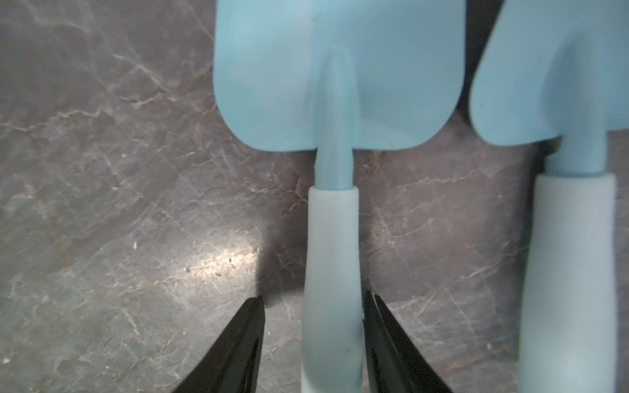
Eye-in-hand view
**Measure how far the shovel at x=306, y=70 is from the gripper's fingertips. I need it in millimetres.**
I'd put it at 90 millimetres.

